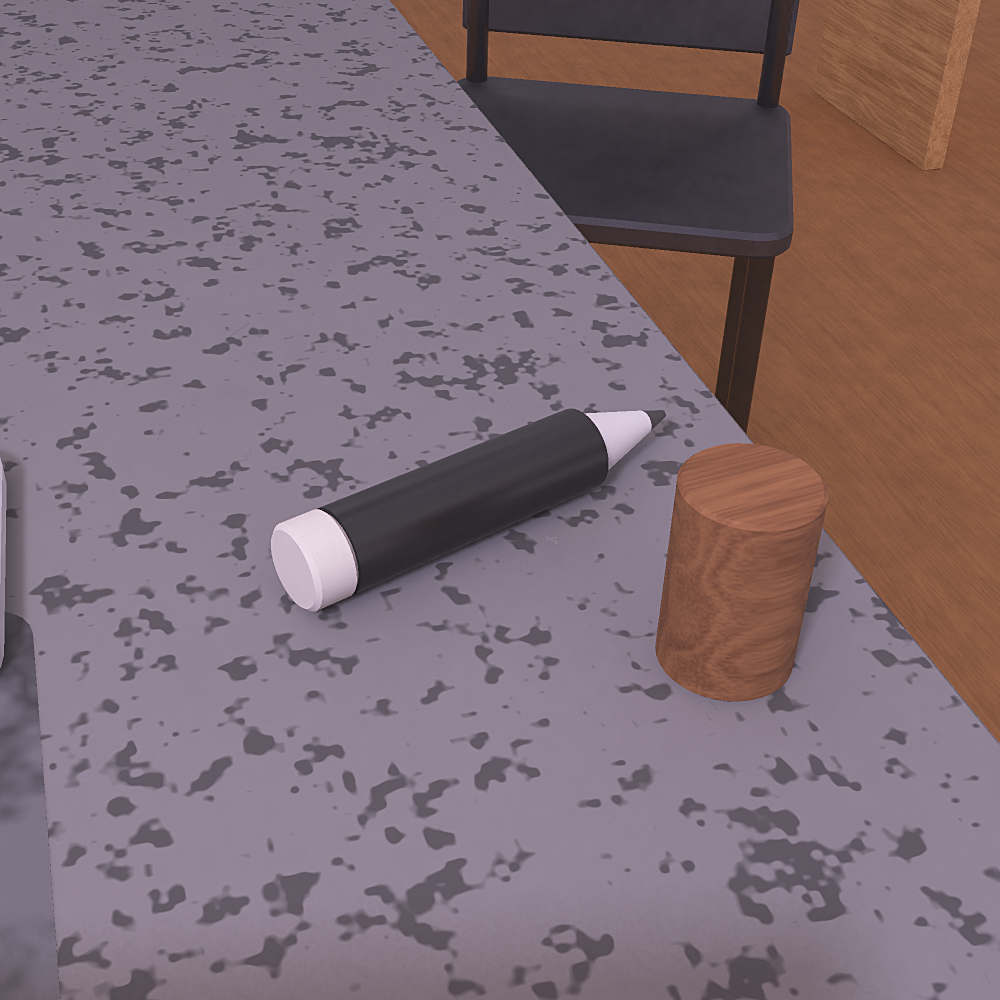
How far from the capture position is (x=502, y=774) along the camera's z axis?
24.1cm

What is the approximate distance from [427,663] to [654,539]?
61 millimetres

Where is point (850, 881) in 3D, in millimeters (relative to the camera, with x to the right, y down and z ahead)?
(56, 61, 224)

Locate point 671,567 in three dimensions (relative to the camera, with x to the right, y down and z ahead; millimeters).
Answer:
(31, 12, 250)

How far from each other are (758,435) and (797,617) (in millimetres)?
1800

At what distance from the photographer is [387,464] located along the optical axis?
12.39 inches

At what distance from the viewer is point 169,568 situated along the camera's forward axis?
283 millimetres

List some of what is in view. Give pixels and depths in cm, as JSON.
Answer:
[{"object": "cylinder", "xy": [738, 570], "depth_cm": 23.8}]

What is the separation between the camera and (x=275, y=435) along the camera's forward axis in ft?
1.059

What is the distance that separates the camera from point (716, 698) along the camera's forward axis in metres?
0.256

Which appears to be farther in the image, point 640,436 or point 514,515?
point 640,436

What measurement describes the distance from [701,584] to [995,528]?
172.6 cm

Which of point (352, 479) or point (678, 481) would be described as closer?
point (678, 481)

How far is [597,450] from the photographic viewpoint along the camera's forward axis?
0.297m

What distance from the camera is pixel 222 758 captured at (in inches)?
9.51

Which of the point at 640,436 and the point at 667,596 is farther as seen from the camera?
the point at 640,436

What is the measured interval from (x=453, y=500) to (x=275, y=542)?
36 mm

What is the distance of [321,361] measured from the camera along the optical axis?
13.79 inches
